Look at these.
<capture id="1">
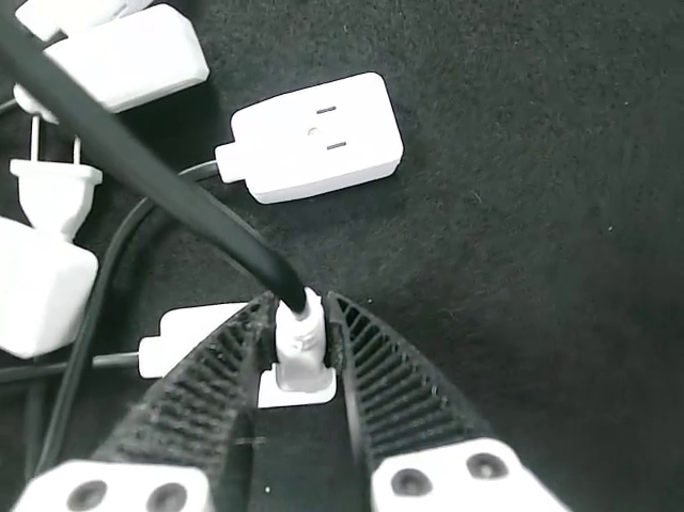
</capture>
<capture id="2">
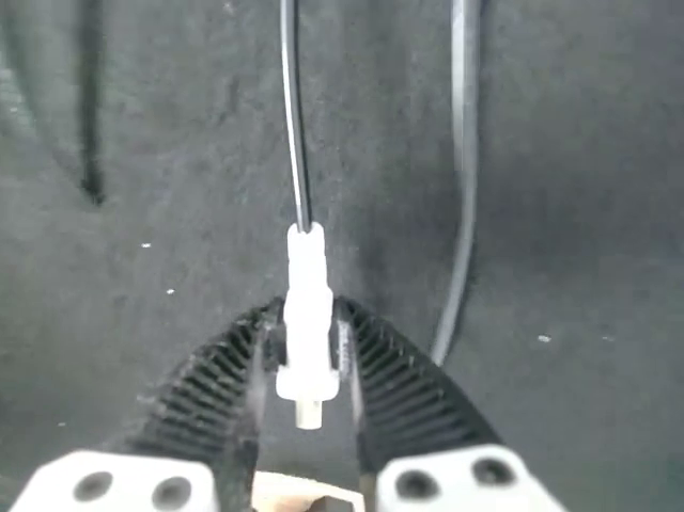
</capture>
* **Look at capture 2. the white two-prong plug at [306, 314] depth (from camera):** 122 mm
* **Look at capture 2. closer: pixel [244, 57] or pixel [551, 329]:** pixel [244, 57]
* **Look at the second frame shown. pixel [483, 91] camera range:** 117 mm
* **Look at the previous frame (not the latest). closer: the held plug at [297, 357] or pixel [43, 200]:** the held plug at [297, 357]
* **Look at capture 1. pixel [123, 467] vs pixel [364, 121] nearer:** pixel [123, 467]
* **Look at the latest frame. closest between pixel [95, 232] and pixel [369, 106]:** pixel [369, 106]
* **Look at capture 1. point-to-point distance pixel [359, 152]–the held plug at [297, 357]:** 64 mm
